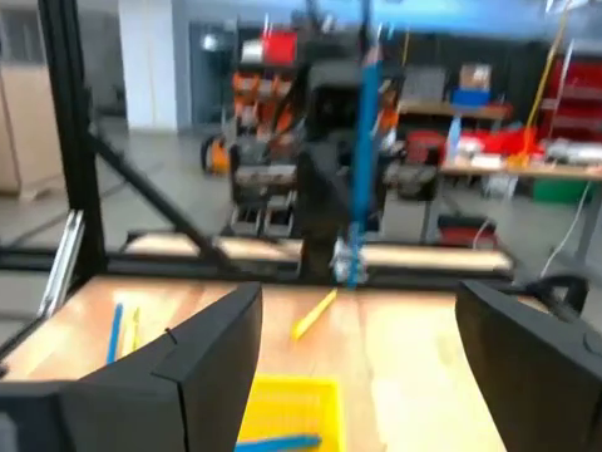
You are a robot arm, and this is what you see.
Q1. I'm trying to figure out if the spot at pixel (424, 50) or the spot at pixel (477, 305) is closer to the camera. Which?
A1. the spot at pixel (477, 305)

Q2. How far back from the lens is the spot at pixel (97, 215)?
A2. approx. 0.63 m

Q3. What's the depth of the spot at pixel (554, 30) in this frame?
A3. approx. 4.45 m

Q4. How far away does the spot at pixel (9, 116) sit from the point where this was shot?
A4. approx. 3.29 m

Q5. Is it more than 5.9 m from the camera to the spot at pixel (562, 148)? (Y/N)
A5. N

Q6. Estimate the distance from the camera to the spot at pixel (411, 299).
A6. approx. 0.63 m

Q7. Work out how far the spot at pixel (477, 305) is from the spot at pixel (554, 30).
A7. approx. 5.68 m

Q8. How far would I have to move to get from the spot at pixel (424, 50) to the spot at pixel (97, 215) in a straight line?
A8. approx. 4.48 m

